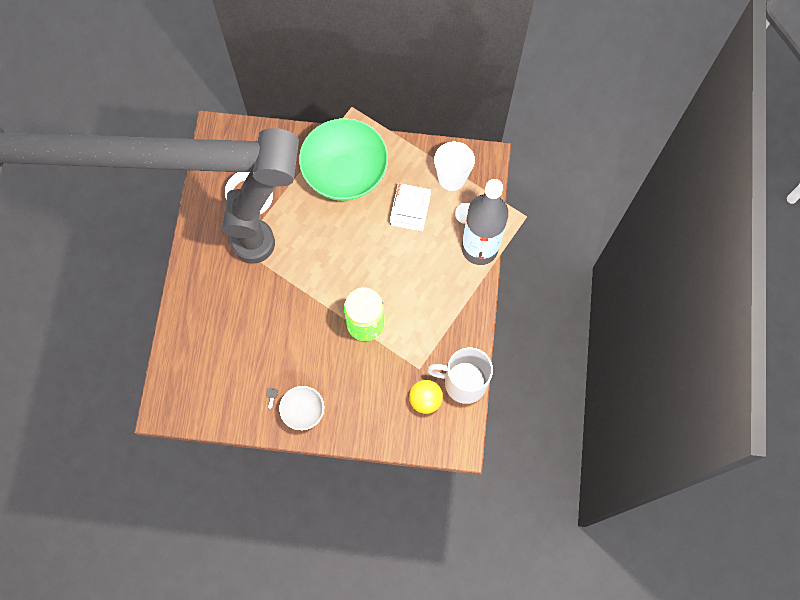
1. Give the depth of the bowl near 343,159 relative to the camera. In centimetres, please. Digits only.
201
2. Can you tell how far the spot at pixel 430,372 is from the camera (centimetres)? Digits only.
182
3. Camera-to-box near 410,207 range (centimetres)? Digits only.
195
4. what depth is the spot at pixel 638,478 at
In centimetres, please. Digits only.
189
